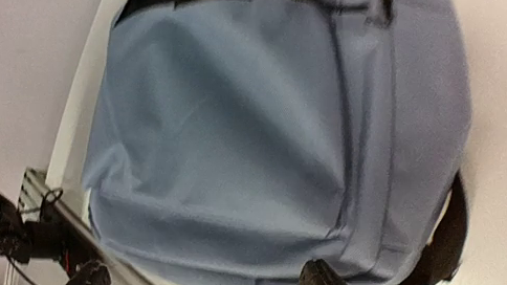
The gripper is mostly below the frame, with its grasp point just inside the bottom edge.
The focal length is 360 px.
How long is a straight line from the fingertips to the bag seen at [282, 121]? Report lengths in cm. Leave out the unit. 12.8
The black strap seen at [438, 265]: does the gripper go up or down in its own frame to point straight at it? down
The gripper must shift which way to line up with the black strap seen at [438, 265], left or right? right
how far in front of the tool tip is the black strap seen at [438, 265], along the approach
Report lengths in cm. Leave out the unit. 5.5
